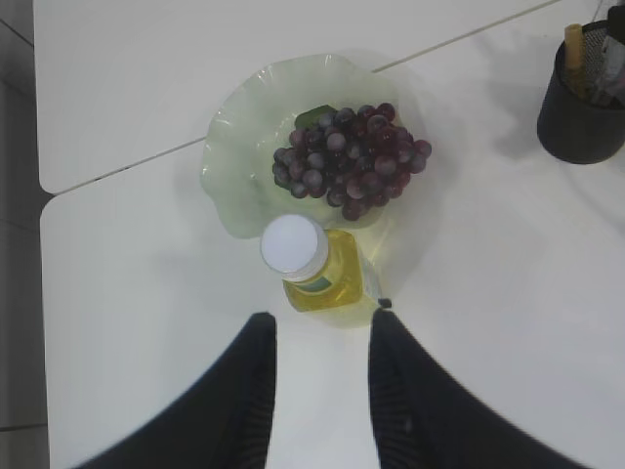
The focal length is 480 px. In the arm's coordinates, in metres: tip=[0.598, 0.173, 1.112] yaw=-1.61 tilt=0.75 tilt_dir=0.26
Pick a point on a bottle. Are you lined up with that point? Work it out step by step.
Bottle: pixel (328, 278)
Where the gripper would land if it went straight down: (417, 383)
Error right in the image: about -0.046 m
Error up in the image: about 0.064 m
Image right, in the arm's axes = (cos(yaw), sin(yaw)) = (cos(-1.61), sin(-1.61)) = (-0.039, -0.999)
Image up, in the arm's axes = (-sin(yaw), cos(yaw)) = (0.999, -0.039)
Move = error right * image right + error up * image up = -0.046 * (-0.039, -0.999) + 0.064 * (0.999, -0.039) = (0.066, 0.043) m
Target = tip + move = (0.598, 0.173) + (0.066, 0.043) = (0.664, 0.216) m
Distance to move = sqrt(0.066^2 + 0.043^2) = 0.079 m
Lined up (within 0.02 m)? 0.079 >= 0.02, so no
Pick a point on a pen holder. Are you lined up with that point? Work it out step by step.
Pen holder: pixel (582, 132)
Where the gripper would land if it went straight down: (417, 383)
Error right in the image: about 0.152 m
Error up in the image: about 0.203 m
Image right, in the arm's axes = (cos(yaw), sin(yaw)) = (cos(-1.61), sin(-1.61)) = (-0.039, -0.999)
Image up, in the arm's axes = (-sin(yaw), cos(yaw)) = (0.999, -0.039)
Move = error right * image right + error up * image up = 0.152 * (-0.039, -0.999) + 0.203 * (0.999, -0.039) = (0.197, -0.160) m
Target = tip + move = (0.598, 0.173) + (0.197, -0.160) = (0.795, 0.013) m
Distance to move = sqrt(0.197^2 + (-0.160)^2) = 0.254 m
Lined up (within 0.02 m)? 0.254 >= 0.02, so no
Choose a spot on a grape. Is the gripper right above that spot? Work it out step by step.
Grape: pixel (335, 142)
Where the gripper would land if it went straight down: (417, 383)
Error right in the image: about -0.057 m
Error up in the image: about 0.212 m
Image right, in the arm's axes = (cos(yaw), sin(yaw)) = (cos(-1.61), sin(-1.61)) = (-0.039, -0.999)
Image up, in the arm's axes = (-sin(yaw), cos(yaw)) = (0.999, -0.039)
Move = error right * image right + error up * image up = -0.057 * (-0.039, -0.999) + 0.212 * (0.999, -0.039) = (0.214, 0.049) m
Target = tip + move = (0.598, 0.173) + (0.214, 0.049) = (0.812, 0.222) m
Distance to move = sqrt(0.214^2 + 0.049^2) = 0.220 m
Lined up (within 0.02 m)? 0.220 >= 0.02, so no
